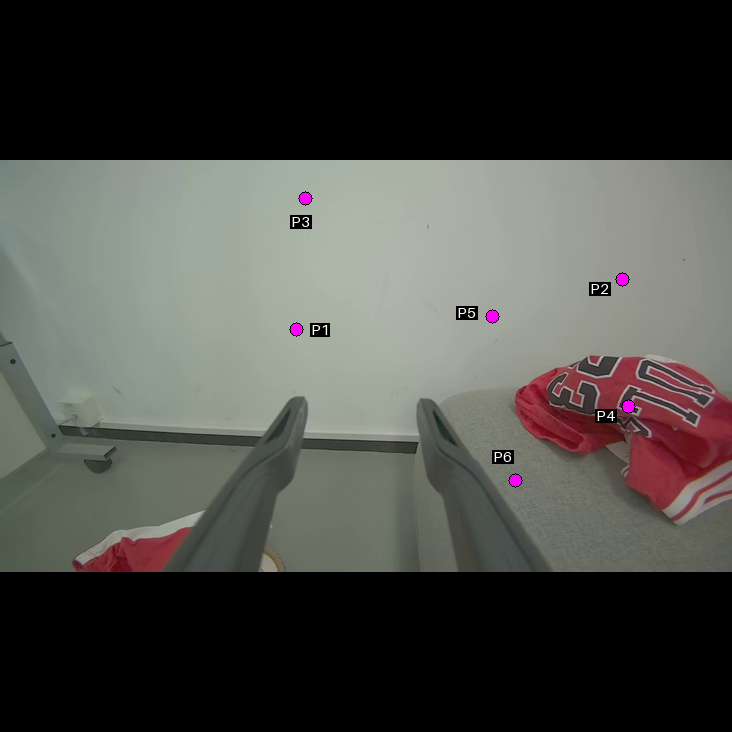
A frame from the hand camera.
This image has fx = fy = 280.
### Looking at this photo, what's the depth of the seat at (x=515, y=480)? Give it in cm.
Its depth is about 29.2 cm.

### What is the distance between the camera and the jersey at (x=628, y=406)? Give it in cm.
Somewhere near 24.8 cm.

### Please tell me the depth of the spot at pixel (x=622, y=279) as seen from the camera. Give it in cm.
I'd say 57.6 cm.

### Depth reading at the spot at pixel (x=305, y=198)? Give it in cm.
That's 56.0 cm.

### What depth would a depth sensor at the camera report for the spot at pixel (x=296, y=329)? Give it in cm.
It's roughly 69.3 cm from the lens.

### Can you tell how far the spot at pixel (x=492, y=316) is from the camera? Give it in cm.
I'd estimate 64.3 cm.

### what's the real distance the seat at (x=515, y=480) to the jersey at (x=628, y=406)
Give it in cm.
About 12.7 cm apart.

